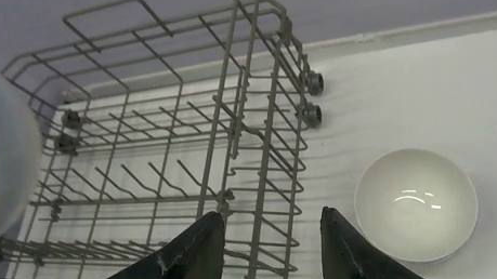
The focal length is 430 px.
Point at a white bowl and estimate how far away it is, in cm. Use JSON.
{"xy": [416, 200], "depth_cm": 46.2}
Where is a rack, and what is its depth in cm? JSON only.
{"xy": [136, 162], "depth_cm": 67.9}
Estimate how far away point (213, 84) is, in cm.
67.9
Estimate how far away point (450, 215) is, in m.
0.44
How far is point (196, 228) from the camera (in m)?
0.12
